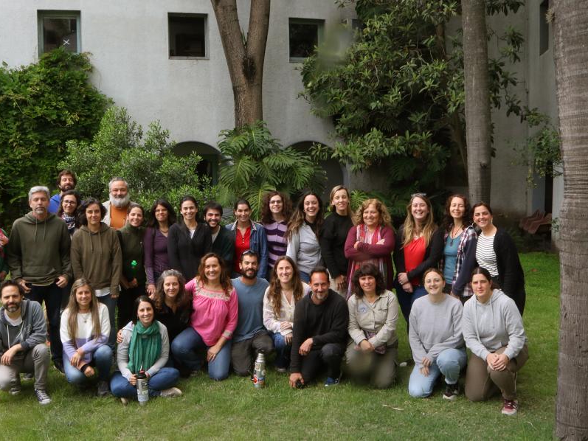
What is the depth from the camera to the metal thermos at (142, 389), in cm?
581.6
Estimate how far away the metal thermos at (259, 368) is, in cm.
623.0
